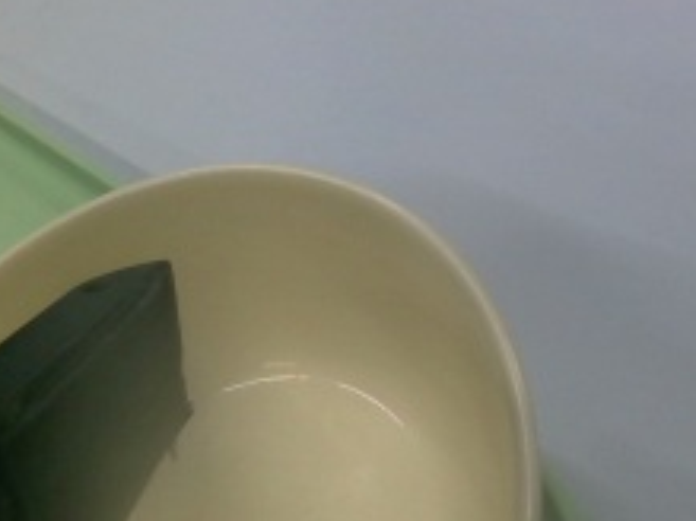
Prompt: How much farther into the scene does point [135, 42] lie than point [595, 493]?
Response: 150 millimetres

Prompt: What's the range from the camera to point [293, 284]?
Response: 152 millimetres

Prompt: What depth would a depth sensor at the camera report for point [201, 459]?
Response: 176 millimetres

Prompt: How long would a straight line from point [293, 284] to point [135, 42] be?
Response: 186 millimetres

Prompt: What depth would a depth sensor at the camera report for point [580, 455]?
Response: 149 millimetres

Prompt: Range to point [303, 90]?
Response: 245 millimetres

